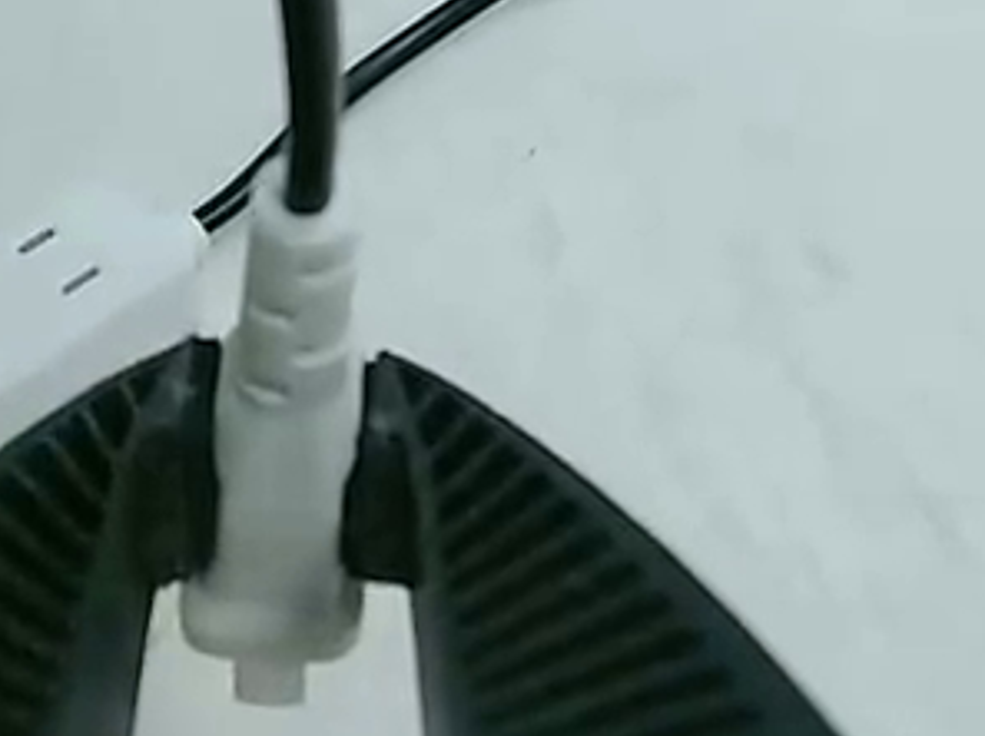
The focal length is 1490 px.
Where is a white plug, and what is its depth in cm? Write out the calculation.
Pixel: (266, 542)
Edge pixels: (218, 436), (357, 440)
Apparent size = sqrt((357 - 218)^2 + (440 - 436)^2) = 139 px
True size: about 1.2 cm
Distance from the camera = focal length * true size / apparent size = 1490 * 1.2 / 139 = 12.9 cm
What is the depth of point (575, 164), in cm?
27.1
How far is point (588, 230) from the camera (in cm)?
26.2
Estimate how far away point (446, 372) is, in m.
0.249
